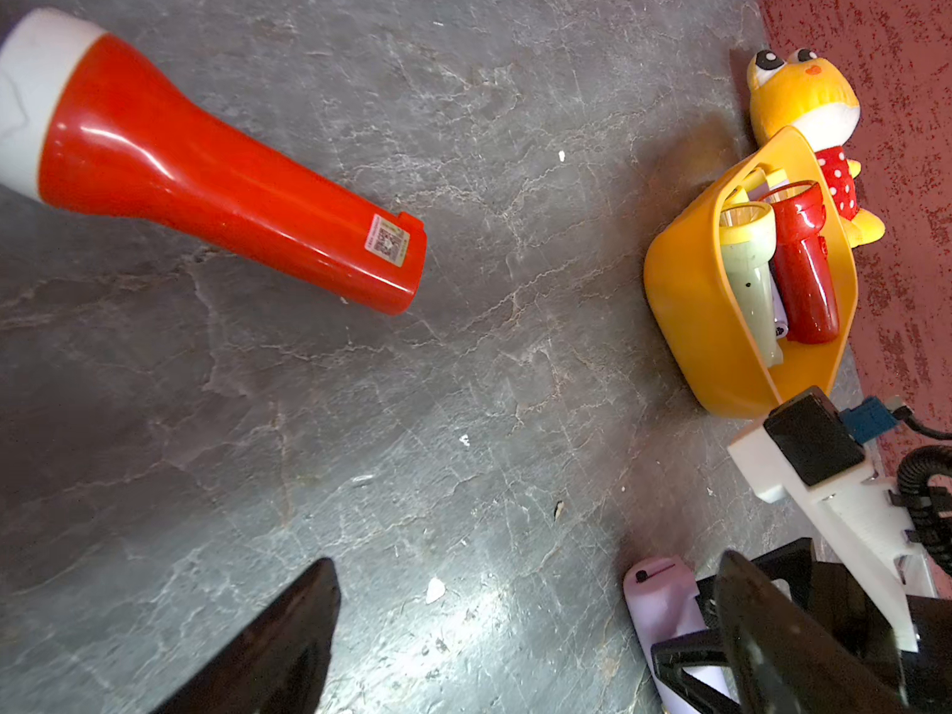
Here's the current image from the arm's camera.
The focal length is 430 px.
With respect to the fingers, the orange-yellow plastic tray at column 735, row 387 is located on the right.
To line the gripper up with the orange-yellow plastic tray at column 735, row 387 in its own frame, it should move 0.134 m to the right and 0.063 m down.
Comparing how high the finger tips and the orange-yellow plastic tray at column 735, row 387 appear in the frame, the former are lower.
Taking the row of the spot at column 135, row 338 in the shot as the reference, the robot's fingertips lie below it.
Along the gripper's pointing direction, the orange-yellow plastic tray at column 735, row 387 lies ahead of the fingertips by 0.168 m.
